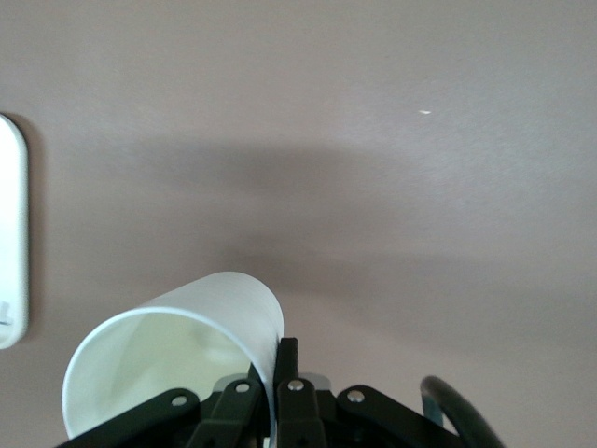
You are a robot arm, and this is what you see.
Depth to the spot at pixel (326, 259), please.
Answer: 283 mm
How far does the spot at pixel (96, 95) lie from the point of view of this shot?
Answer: 294 mm
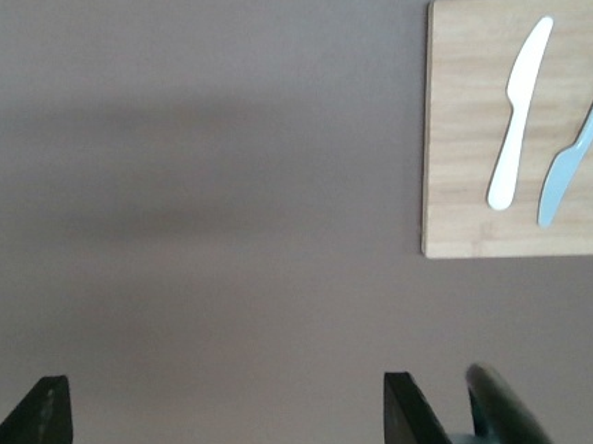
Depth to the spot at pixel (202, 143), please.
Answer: 496 mm
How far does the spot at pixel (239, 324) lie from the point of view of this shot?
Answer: 547 mm
